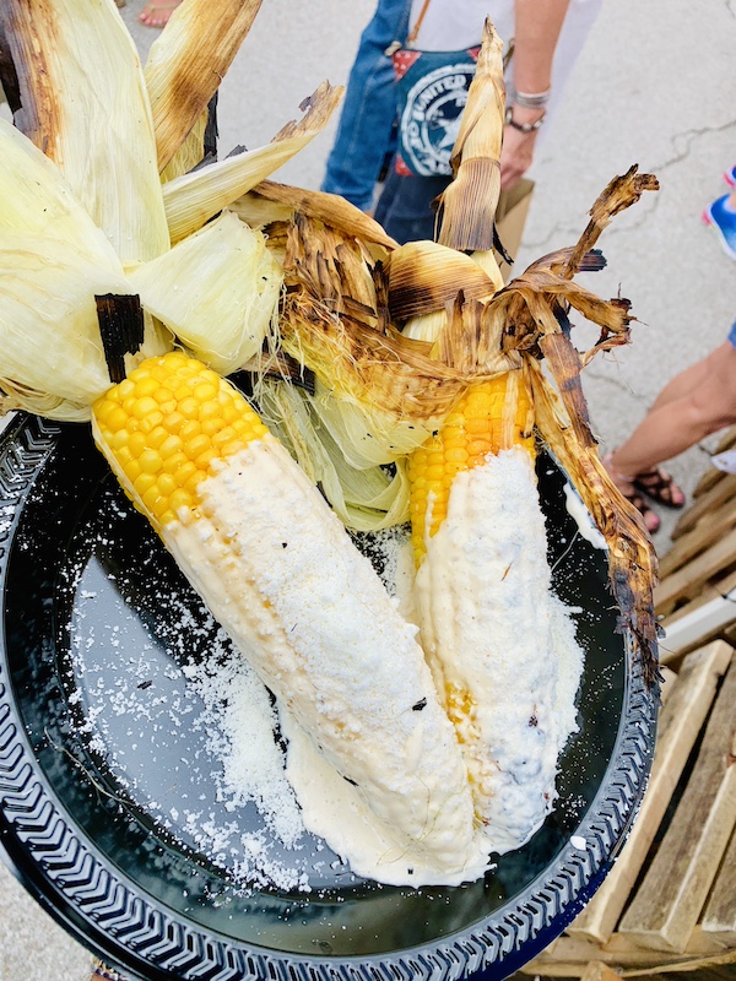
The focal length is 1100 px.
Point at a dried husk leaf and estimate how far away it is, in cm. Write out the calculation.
Pixel: (604, 515)
Endpoints: (532, 361), (655, 679)
Size in pixels = sqrt((655 - 532)^2 + (679 - 361)^2) = 341 px
Real size: about 11.5 cm
Distance = focal length * real size / size in pixels = 1100 * 11.5 / 341 = 37.1 cm
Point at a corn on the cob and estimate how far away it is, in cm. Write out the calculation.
Pixel: (296, 610)
Endpoints: (141, 367), (465, 878)
Size in pixels = sqrt((465 - 141)^2 + (878 - 367)^2) = 605 px
Real size: about 19.0 cm
Distance = focal length * real size / size in pixels = 1100 * 19.0 / 605 = 34.5 cm
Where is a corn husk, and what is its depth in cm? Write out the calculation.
Pixel: (476, 156)
Endpoints: (464, 249), (488, 19)
Size in pixels = sqrt((488 - 464)^2 + (249 - 19)^2) = 231 px
Real size: about 8.4 cm
Distance = focal length * real size / size in pixels = 1100 * 8.4 / 231 = 40.0 cm
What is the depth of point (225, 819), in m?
0.349
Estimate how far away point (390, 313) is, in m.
0.389
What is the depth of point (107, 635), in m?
0.357
